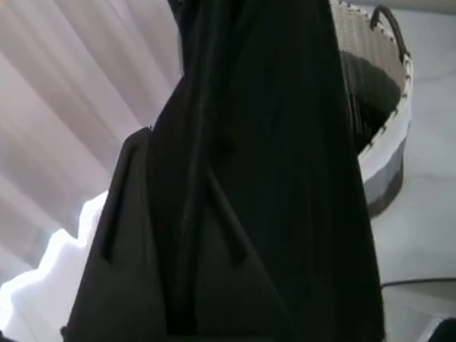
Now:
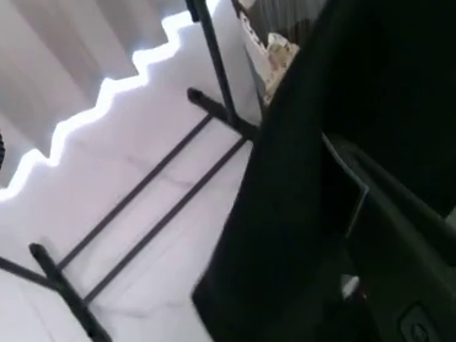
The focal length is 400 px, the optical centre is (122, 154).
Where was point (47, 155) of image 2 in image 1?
[73, 234]
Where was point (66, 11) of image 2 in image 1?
[89, 98]
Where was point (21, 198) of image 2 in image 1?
[50, 279]
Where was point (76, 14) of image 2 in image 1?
[98, 100]
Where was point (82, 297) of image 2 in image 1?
out of view
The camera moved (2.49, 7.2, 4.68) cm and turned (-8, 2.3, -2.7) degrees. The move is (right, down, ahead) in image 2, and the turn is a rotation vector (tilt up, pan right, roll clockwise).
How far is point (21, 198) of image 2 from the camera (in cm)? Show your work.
Match in image 1: (50, 279)
Lens distortion: small
With the camera's turn undone = (50, 279) rotated by (8, -2.3, 2.7) degrees = (31, 217)
Shift in y = 217 − 198 = 19 px
Pixels from centre = 217 − 154 = 63 px
Depth = (focal length × move down − pixels from centre × move ahead) / shift = (400 × 7.2 − 63 × 4.68) / 19 = (2880 − 294.84) / 19 = 2585.16 / 19 = 136.1 cm
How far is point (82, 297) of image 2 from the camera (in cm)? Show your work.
Match in image 1: out of view, so can't triangulate
Estimated depth ≈ 114.2 cm
